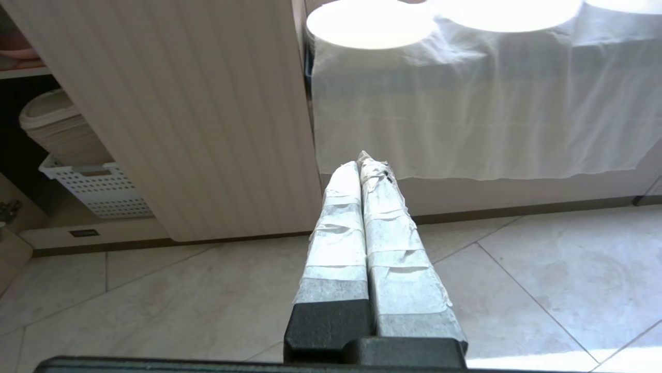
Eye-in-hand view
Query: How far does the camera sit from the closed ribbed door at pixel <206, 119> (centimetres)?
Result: 61.6 cm.
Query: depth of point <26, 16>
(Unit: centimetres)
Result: 47.5 cm.
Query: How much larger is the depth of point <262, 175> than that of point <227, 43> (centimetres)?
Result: 20.4 cm.
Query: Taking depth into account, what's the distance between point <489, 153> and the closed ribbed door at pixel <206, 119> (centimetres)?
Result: 57.6 cm.
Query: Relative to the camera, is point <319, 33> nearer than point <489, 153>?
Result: Yes.
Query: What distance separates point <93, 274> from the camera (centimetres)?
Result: 88.6 cm.
